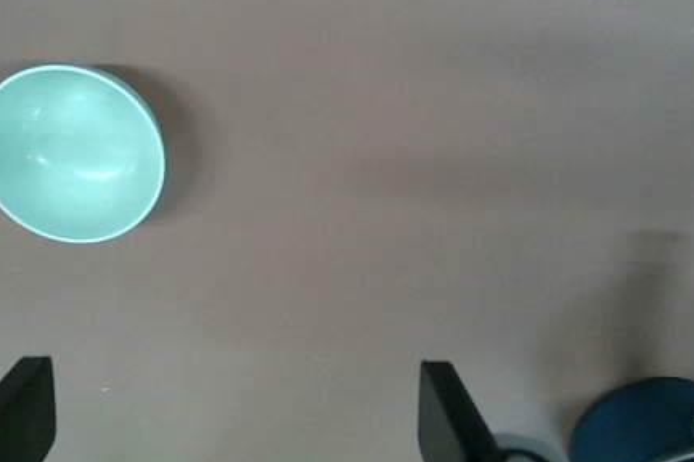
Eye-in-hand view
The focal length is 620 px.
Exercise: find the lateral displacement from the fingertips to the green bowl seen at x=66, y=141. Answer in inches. 6.1 in left.
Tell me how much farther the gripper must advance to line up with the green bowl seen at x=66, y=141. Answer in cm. 32.8 cm forward.
